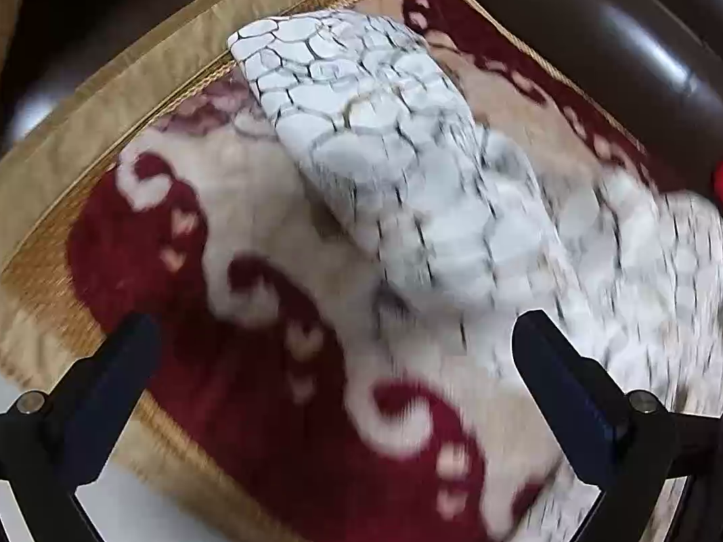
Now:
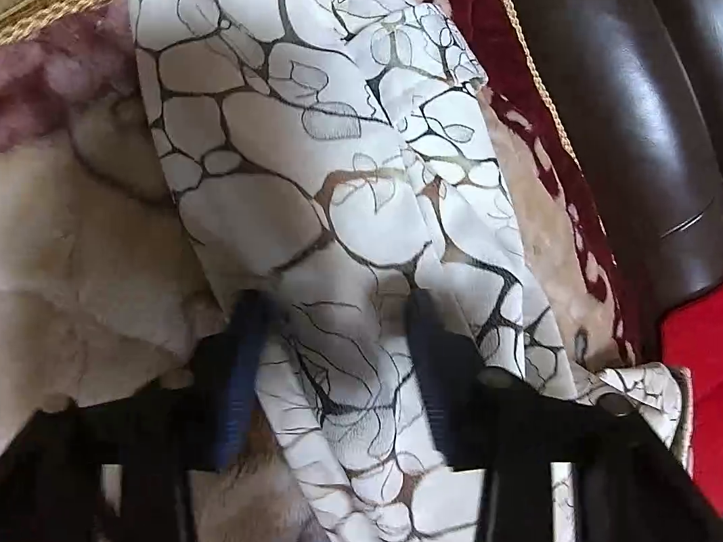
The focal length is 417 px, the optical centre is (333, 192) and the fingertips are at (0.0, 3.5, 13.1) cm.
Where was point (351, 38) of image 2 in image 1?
[348, 49]
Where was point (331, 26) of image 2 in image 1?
[335, 47]
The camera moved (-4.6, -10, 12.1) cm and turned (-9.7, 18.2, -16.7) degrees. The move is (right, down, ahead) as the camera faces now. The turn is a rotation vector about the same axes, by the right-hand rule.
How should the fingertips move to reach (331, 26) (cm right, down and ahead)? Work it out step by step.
Same point in image 1: (335, 47)
Lens distortion: small
With the camera's turn undone = (335, 47) rotated by (9.7, -18.2, 16.7) degrees = (254, -57)
Parallax in y = -57 - 26 = -83 px
Pixels from centre = -57 - 192 = -249 px
Depth = (focal length × move down - pixels from centre × move ahead) / parallax = (417 × (-10) - (-249) × 12.1) / (-83) = (-4170 - (-3012.9)) / (-83) = -1157.1 / (-83) = 13.9 cm
Right of the camera ≈ -0.1 cm
Down from the camera ≈ -5.9 cm
Offset = (right, down, depth) - fingertips = (-0.1, -5.9, 13.9) - (0.0, 3.5, 13.1) = (-0.1, -9.4, 0.8) cm
Between the fingers? no
